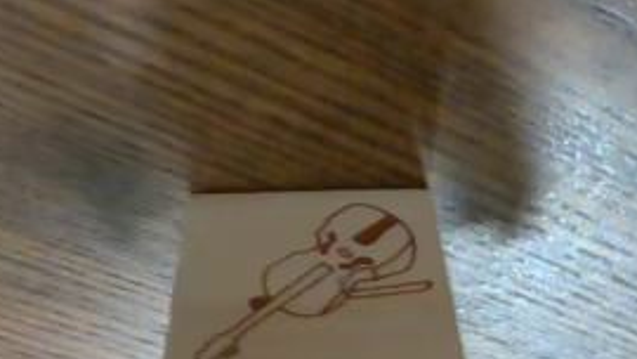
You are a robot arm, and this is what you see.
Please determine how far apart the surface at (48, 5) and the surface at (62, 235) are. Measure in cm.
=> 3 cm
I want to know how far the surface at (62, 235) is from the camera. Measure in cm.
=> 10 cm
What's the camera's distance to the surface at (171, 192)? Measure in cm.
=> 10 cm
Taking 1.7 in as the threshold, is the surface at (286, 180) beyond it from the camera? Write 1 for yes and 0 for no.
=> 1
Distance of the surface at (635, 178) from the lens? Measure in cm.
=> 10 cm
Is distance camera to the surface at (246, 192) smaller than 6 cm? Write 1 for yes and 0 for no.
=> 0
